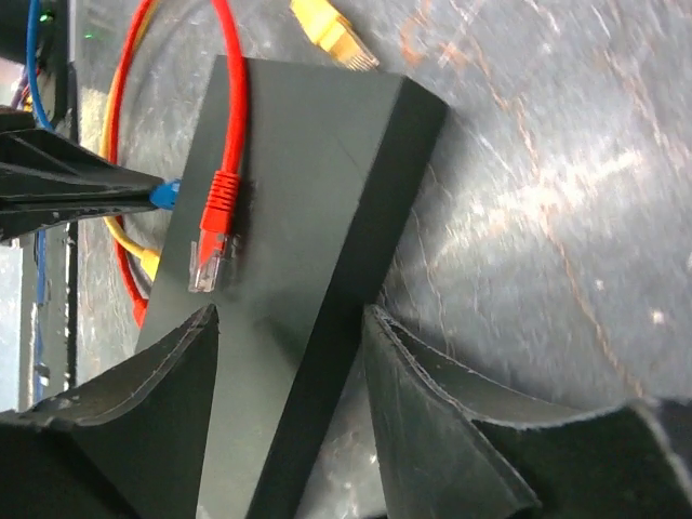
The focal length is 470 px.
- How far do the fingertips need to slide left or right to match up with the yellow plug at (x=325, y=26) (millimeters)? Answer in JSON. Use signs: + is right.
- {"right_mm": 12}
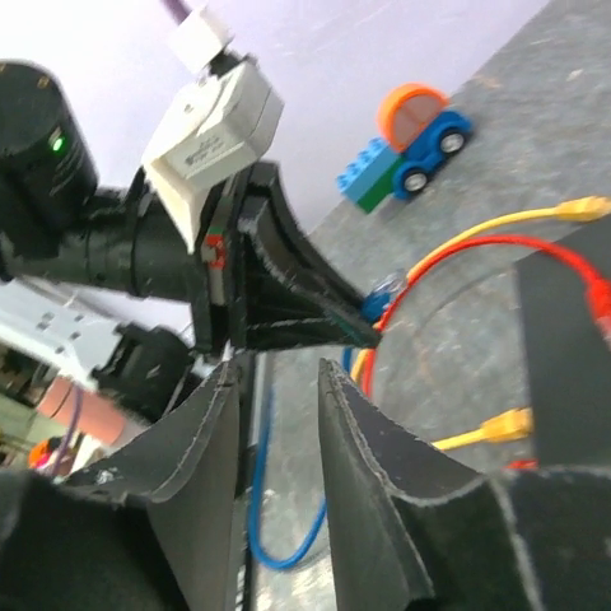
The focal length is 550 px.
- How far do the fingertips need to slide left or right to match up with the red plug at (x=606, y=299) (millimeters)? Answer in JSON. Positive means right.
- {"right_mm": 152}
